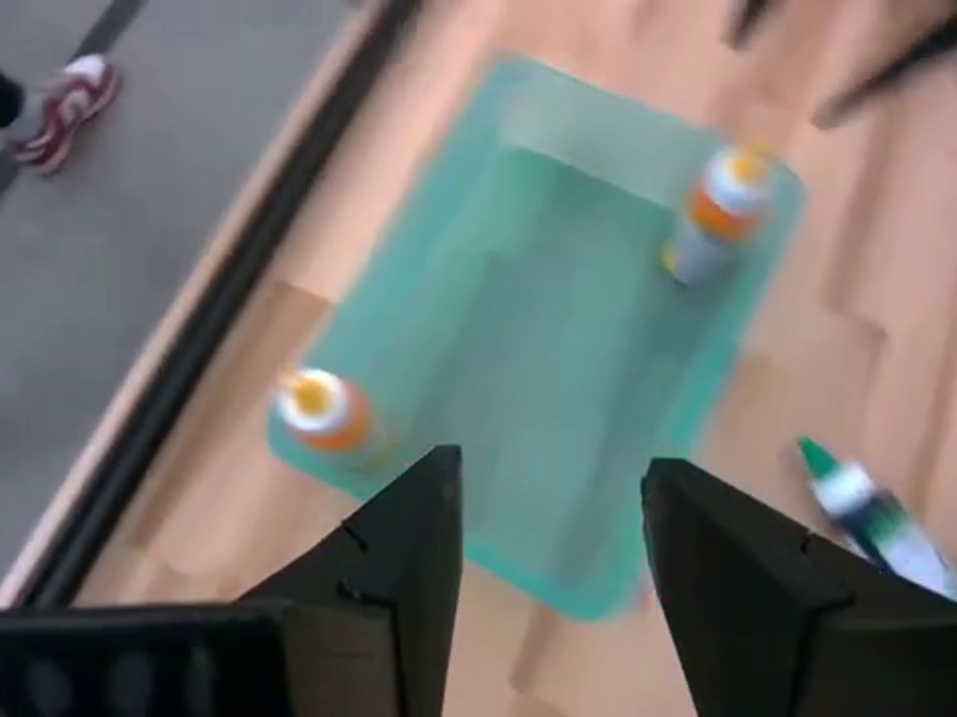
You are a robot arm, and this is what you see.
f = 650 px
On which side of the green bottle at pixel (x=888, y=540), left or right as the camera sees it, should a brace go so it doesn't tip when the gripper pulls it sideways?
[A] right
[B] left
Answer:
B
Suppose a robot must pull the green bottle at pixel (x=888, y=540), not push it, so it ends up further off-centre in the image. Which side of the green bottle at pixel (x=888, y=540) should the gripper hold, right or left?
[A] right
[B] left
Answer:
A
